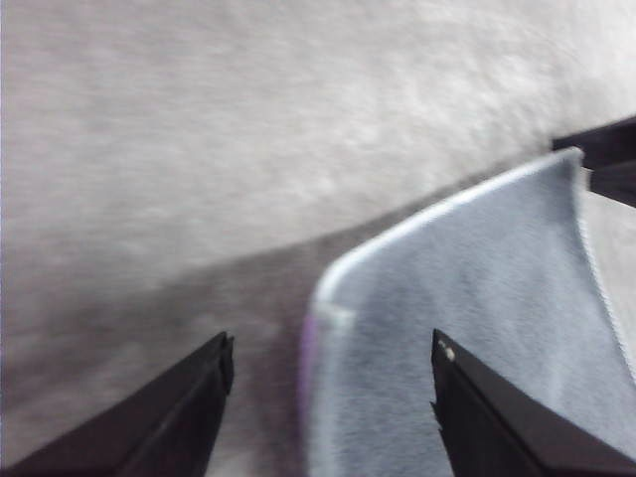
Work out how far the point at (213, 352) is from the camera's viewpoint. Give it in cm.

10.9cm.

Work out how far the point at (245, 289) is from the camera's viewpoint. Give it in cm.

14.7cm.

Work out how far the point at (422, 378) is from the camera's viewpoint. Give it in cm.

18.1cm.

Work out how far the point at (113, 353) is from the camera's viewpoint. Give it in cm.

12.1cm.

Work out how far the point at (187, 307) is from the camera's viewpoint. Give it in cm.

13.5cm.

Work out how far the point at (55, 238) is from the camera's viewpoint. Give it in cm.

11.9cm.

